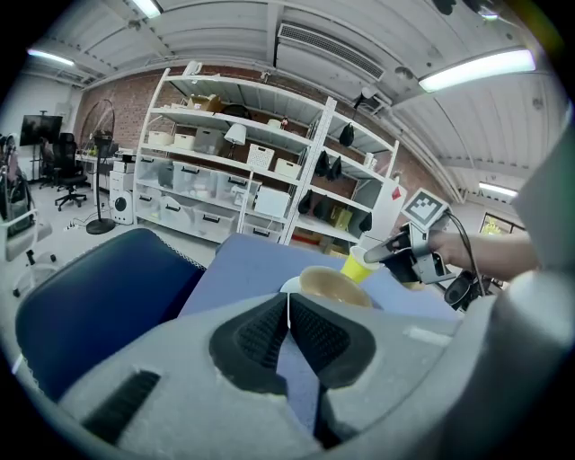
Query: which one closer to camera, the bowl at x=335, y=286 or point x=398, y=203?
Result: bowl at x=335, y=286
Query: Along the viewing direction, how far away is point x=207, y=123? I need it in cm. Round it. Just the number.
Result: 123
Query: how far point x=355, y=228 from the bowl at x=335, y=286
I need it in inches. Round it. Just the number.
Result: 71
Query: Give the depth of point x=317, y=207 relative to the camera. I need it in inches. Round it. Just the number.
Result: 56
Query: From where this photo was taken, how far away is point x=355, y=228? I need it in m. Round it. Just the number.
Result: 1.80
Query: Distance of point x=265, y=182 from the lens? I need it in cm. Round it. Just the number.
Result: 182
